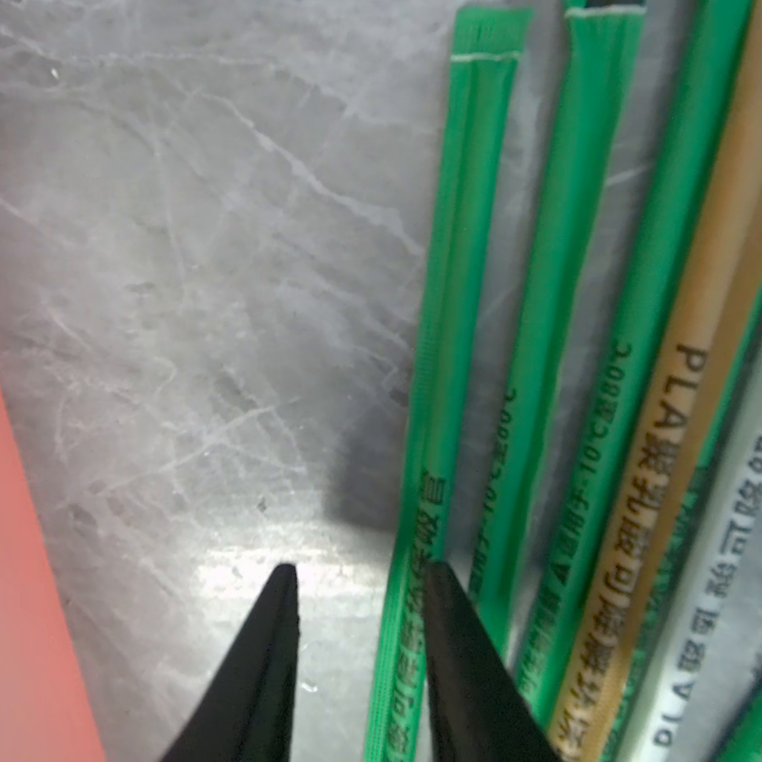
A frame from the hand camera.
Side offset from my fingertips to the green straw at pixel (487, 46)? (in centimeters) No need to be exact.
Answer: 2 right
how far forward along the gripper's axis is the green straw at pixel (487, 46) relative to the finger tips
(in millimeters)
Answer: 40
